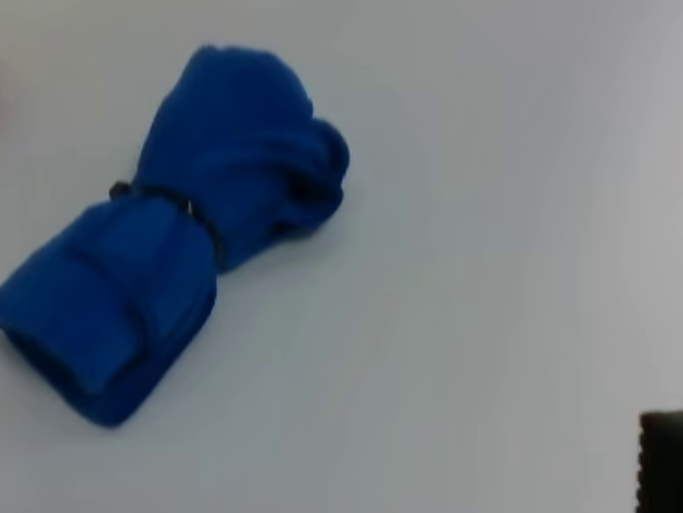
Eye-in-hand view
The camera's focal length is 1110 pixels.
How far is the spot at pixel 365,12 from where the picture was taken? 52.2 cm.
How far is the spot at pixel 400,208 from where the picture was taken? 46.0 cm.
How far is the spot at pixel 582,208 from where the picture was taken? 45.9 cm.
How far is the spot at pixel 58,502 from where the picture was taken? 39.0 cm.
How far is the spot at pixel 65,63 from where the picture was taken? 50.6 cm.
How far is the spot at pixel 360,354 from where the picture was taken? 42.2 cm.
